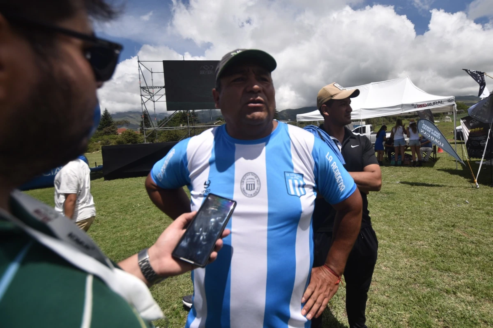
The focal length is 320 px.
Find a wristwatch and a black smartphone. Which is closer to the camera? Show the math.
Wristwatch: pixel (148, 268), depth ≈ 65.8 cm
Black smartphone: pixel (205, 230), depth ≈ 73.9 cm
Compare the depths: 65.8 < 73.9
Closer: wristwatch
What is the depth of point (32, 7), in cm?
40.7
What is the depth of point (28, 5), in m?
0.404
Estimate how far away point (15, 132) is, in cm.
39.9
